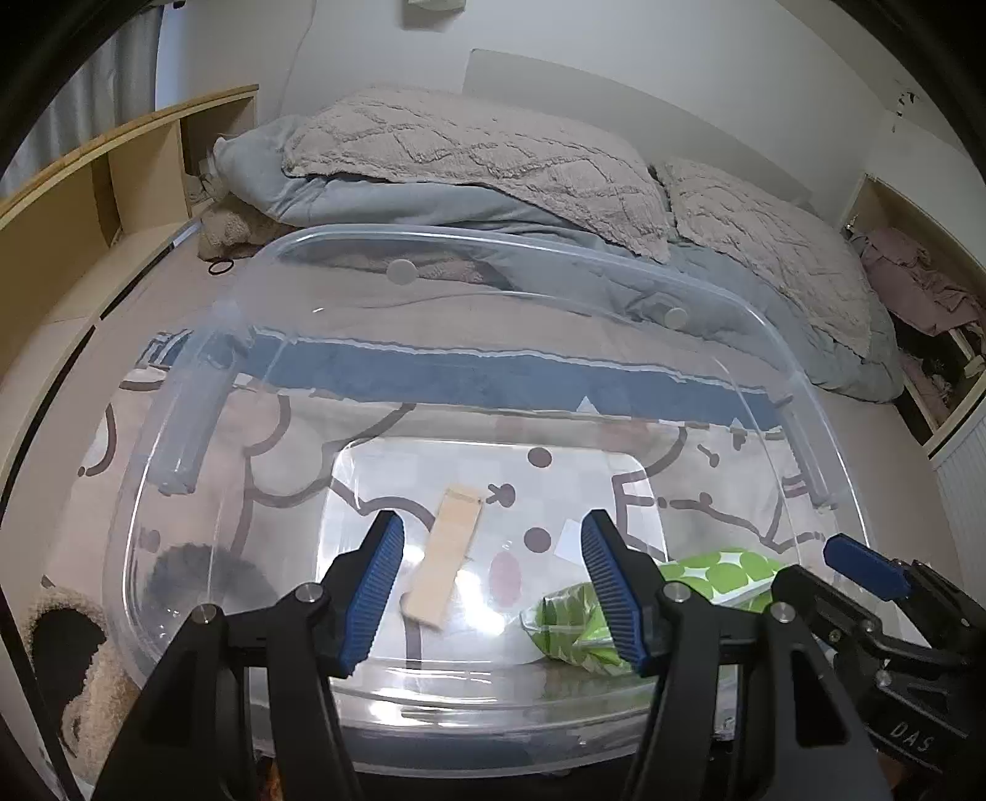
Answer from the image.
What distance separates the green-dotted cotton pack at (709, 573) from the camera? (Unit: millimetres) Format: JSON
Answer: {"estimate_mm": 155}
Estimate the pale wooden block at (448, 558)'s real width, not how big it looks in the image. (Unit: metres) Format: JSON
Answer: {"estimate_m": 0.033}
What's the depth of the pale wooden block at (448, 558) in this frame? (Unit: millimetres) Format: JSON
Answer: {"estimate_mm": 282}
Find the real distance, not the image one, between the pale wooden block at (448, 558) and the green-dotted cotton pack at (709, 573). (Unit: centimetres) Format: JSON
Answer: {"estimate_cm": 19.3}
